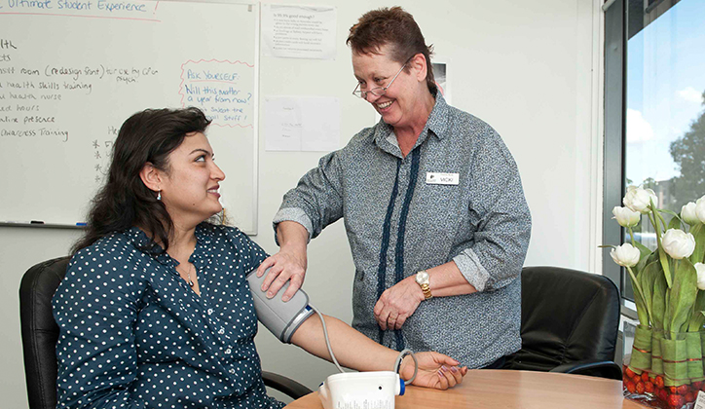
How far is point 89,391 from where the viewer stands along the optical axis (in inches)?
45.4

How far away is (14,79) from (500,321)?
2.52m

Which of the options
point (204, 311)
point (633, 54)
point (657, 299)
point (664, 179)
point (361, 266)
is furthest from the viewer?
point (633, 54)

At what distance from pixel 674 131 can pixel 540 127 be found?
29.4 inches

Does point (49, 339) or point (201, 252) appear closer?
point (49, 339)

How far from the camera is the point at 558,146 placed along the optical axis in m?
2.84

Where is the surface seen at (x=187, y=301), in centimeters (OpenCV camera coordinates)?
(-40, 23, 136)

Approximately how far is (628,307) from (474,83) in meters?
1.28

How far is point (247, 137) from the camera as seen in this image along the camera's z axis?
8.96 ft

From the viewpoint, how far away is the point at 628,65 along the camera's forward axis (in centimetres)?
266

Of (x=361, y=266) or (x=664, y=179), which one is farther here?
(x=664, y=179)

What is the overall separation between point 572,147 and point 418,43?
1.55 m

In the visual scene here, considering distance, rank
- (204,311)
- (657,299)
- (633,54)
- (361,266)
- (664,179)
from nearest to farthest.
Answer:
(657,299) < (204,311) < (361,266) < (664,179) < (633,54)

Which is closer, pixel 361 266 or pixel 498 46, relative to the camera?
pixel 361 266

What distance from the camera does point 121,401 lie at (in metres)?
1.19

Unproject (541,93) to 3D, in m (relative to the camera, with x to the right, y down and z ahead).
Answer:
(0.95, -0.56, 2.83)

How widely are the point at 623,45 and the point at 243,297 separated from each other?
2.26 m

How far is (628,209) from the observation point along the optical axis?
1187mm

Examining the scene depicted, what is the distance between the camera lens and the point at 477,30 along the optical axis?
9.21ft

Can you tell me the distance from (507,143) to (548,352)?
3.83 feet

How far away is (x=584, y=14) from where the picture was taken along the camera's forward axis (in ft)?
9.27

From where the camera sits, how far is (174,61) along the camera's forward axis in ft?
8.94

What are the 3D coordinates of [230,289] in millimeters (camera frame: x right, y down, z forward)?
(-317, 221, 1462)
